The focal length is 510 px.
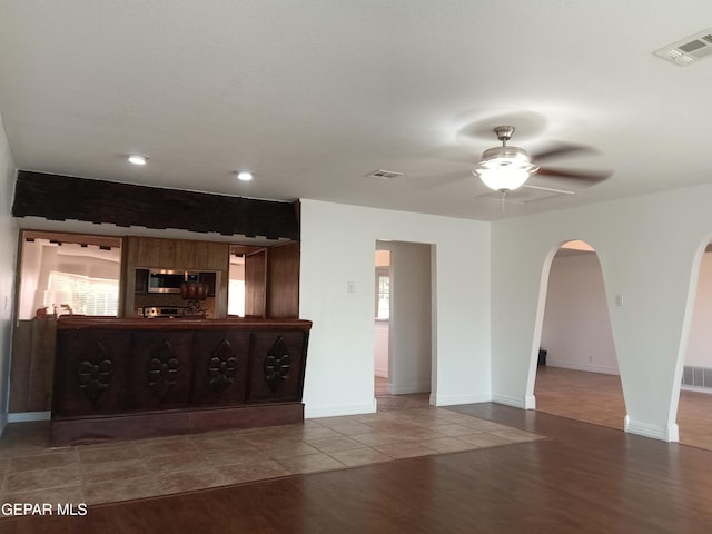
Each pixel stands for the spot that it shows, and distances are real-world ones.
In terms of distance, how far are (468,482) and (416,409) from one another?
2.68 metres

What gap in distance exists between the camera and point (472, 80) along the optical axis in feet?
9.14

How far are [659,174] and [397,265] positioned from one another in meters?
3.89

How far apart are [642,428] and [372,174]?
378 cm

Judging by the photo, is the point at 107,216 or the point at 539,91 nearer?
the point at 539,91

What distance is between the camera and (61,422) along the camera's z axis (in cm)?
445

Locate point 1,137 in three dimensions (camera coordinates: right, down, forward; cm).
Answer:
(-247, -90, 357)

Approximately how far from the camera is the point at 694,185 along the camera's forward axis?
16.1 feet

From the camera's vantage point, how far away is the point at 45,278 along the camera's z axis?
596 centimetres

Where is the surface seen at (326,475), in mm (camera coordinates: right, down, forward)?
(-218, 1541, 3789)

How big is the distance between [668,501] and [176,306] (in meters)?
5.54

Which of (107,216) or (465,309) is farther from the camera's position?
(465,309)

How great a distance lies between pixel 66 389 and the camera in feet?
14.7

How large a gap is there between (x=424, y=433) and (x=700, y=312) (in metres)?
6.18

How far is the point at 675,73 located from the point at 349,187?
124 inches

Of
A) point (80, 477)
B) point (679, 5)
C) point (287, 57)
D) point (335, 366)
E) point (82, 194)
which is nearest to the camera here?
point (679, 5)

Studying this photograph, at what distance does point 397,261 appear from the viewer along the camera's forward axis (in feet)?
25.5

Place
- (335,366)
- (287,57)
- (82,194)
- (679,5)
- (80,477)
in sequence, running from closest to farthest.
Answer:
(679,5) → (287,57) → (80,477) → (82,194) → (335,366)

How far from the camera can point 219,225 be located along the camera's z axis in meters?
5.53

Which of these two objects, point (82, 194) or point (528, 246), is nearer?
point (82, 194)

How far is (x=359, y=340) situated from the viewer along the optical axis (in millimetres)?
6211

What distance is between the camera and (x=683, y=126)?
134 inches

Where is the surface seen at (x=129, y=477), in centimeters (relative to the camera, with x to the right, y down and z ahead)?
(-161, 150, 365)
